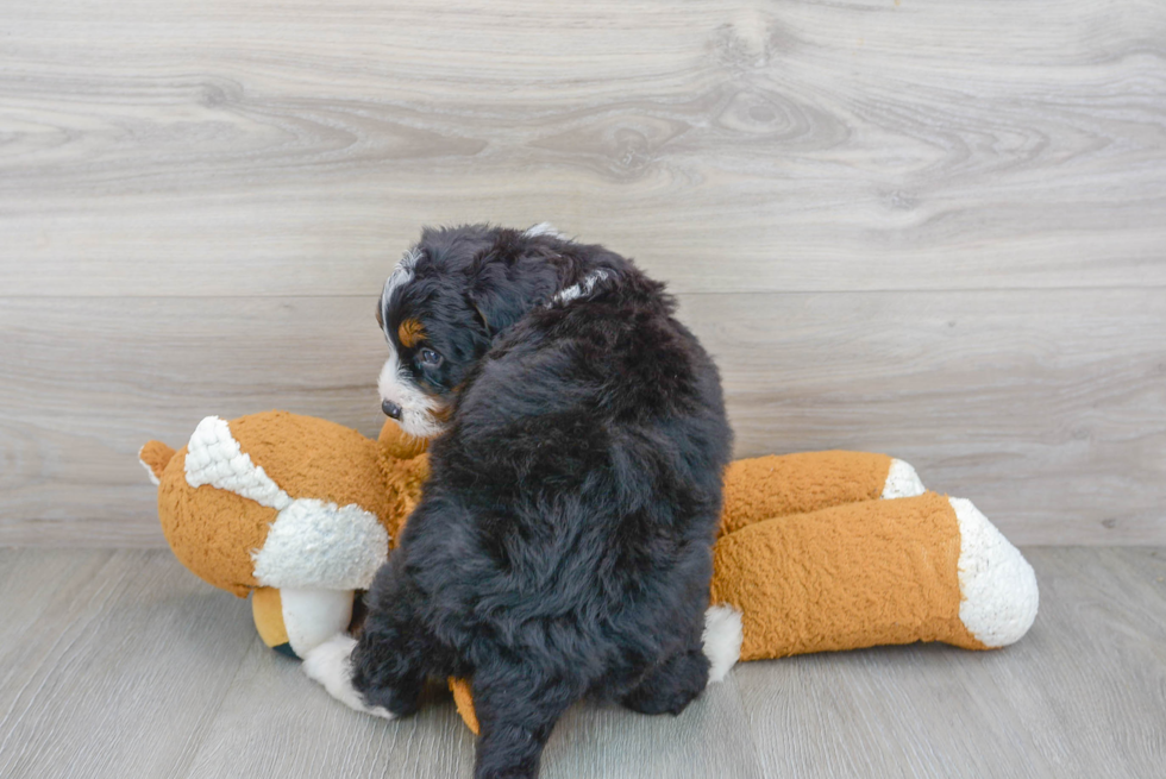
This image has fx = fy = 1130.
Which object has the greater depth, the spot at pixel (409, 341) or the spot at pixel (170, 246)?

the spot at pixel (170, 246)

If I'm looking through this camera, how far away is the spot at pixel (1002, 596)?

roughly 31.6 inches

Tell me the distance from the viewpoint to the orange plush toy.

roughly 31.9 inches

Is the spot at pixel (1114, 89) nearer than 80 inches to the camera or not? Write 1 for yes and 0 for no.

1

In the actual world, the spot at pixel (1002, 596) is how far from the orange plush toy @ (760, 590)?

roughly 6.7 inches

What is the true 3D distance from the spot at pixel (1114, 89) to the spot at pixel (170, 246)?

roughly 30.0 inches

